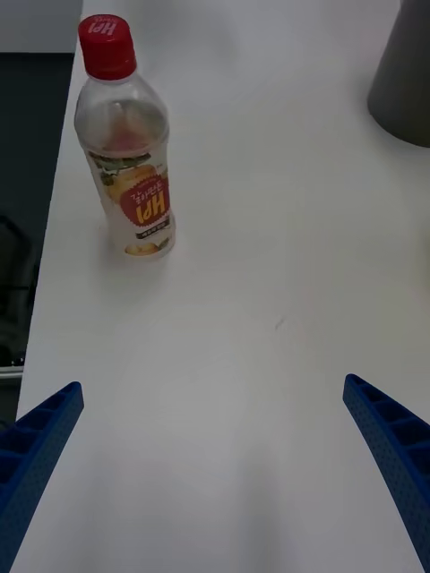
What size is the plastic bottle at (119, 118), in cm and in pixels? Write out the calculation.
Actual size: about 19.9 cm
Endpoints: (99, 14), (147, 256)
Size in the image = sqrt((147 - 99)^2 + (256 - 14)^2) = 247 px
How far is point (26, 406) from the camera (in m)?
0.29
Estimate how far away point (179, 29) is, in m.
0.57
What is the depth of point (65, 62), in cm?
175.8
